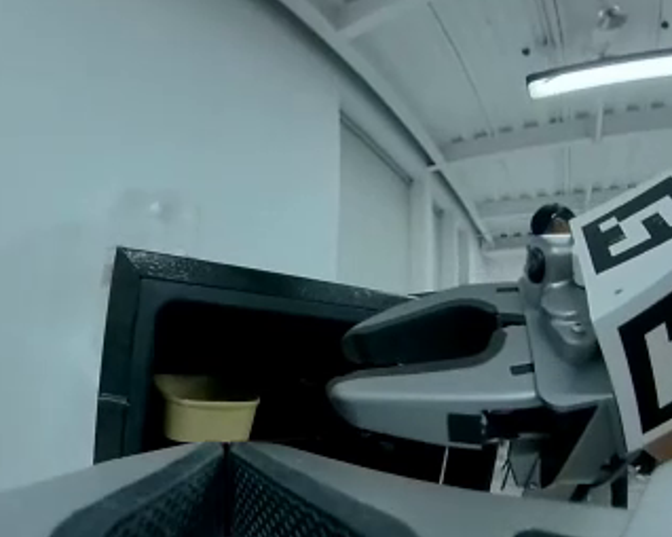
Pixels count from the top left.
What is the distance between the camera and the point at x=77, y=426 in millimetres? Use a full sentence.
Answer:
The camera is separated from the point at x=77, y=426 by 631mm.
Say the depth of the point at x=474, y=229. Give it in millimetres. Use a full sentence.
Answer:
From the viewpoint of this photo, the point at x=474, y=229 is 4946mm away.
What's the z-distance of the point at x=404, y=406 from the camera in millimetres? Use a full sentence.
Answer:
The camera is separated from the point at x=404, y=406 by 134mm.
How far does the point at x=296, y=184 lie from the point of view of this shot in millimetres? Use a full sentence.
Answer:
The depth at the point at x=296, y=184 is 1544mm.
